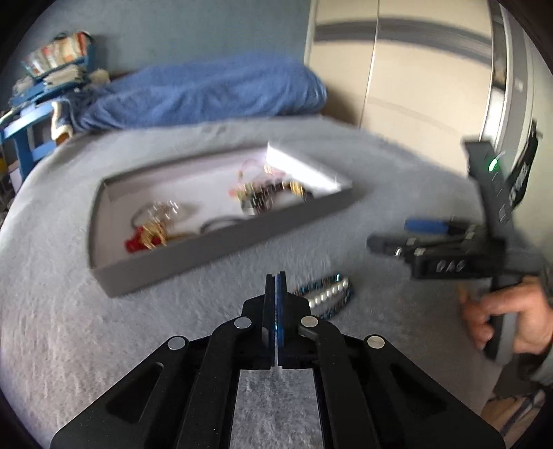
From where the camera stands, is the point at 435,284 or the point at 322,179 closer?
the point at 435,284

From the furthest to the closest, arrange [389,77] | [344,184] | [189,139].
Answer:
[389,77] > [189,139] > [344,184]

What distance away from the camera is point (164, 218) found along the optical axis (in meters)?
0.210

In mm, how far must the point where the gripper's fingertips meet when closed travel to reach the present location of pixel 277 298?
36

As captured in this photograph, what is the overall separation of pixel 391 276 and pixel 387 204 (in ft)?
0.516

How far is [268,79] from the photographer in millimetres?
862

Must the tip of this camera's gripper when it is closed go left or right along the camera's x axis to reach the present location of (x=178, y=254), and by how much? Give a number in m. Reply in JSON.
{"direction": "left", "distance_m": 0.073}

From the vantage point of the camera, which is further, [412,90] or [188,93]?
[412,90]

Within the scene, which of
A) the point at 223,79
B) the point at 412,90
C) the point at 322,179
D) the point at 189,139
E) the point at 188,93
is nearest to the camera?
the point at 322,179

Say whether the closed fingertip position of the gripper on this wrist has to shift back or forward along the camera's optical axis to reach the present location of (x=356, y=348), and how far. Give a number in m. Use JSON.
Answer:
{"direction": "back", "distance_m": 0.063}

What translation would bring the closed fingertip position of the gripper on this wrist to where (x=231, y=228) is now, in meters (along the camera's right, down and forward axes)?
(-0.035, -0.034, 0.036)

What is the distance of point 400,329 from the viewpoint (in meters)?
0.133

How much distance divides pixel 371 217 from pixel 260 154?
218 millimetres

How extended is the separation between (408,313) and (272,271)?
0.407ft

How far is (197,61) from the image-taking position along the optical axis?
2.945ft

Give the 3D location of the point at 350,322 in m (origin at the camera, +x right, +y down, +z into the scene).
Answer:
(0.055, 0.069, 0.140)

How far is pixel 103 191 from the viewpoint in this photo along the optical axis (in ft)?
0.692

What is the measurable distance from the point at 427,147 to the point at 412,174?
0.891 m

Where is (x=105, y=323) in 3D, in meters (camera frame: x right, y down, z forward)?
(-0.130, 0.072, 0.109)

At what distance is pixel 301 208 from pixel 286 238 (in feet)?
0.110

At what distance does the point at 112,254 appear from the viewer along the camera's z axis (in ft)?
0.531

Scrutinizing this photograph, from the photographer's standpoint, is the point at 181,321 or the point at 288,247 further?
the point at 288,247

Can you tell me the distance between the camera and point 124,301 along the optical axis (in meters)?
0.130

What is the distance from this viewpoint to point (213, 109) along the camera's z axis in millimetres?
801

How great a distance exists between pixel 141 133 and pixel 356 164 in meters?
0.696

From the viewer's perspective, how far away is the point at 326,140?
0.597 m

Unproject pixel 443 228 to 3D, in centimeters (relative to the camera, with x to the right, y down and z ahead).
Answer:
(18.6, 0.0, 18.4)
